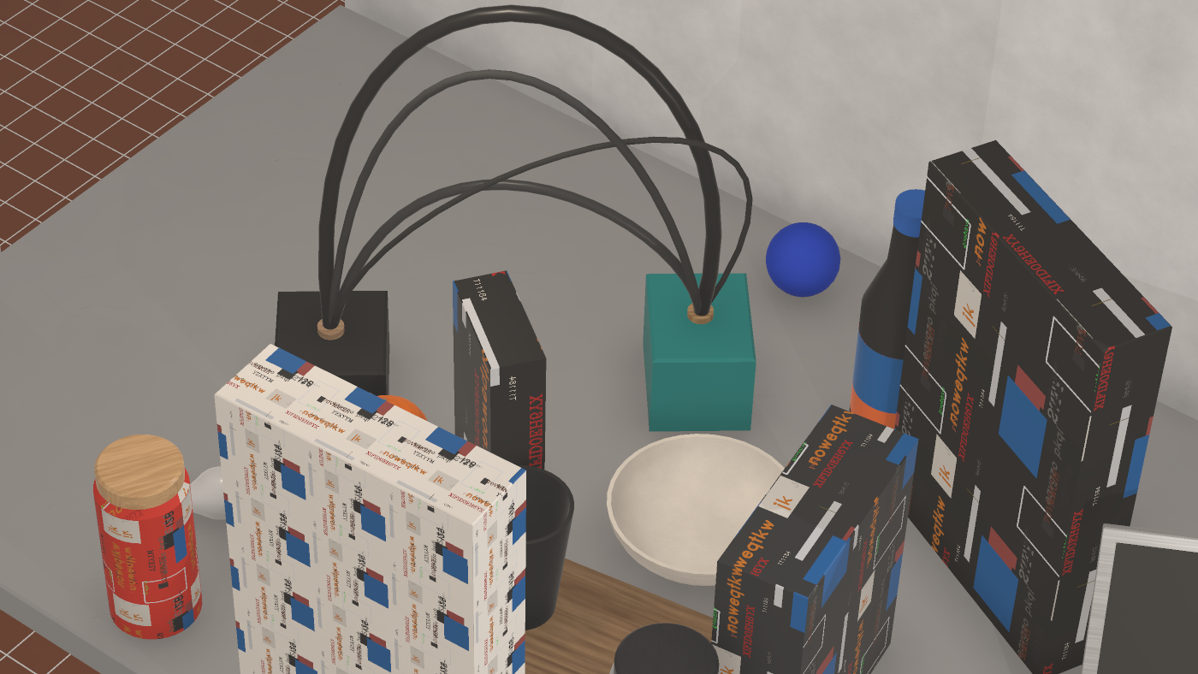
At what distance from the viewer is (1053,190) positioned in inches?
84.15

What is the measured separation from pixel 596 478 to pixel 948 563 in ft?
0.844

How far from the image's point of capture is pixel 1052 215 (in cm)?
184.4

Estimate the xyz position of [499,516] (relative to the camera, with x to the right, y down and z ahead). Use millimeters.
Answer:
(-56, 101, 1654)

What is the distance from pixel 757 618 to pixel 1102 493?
0.243 m

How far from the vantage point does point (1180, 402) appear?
2.178 m

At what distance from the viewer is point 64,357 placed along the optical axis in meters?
2.172

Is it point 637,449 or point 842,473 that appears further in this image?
point 637,449

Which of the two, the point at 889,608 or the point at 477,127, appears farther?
the point at 477,127

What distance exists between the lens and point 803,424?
213.8 centimetres

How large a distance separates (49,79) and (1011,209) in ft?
6.572

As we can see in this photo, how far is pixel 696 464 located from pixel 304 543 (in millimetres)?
420

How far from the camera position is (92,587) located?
200.7cm

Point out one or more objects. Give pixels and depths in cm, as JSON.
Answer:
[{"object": "jar", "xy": [147, 536], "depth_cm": 189.8}, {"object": "bowl", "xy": [687, 502], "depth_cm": 207.2}]

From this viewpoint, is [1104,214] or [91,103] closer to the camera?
[1104,214]

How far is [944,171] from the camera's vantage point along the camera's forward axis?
1874mm

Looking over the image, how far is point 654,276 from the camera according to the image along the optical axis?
84.38 inches

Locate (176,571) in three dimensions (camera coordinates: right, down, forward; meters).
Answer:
(-0.278, 0.155, 1.932)
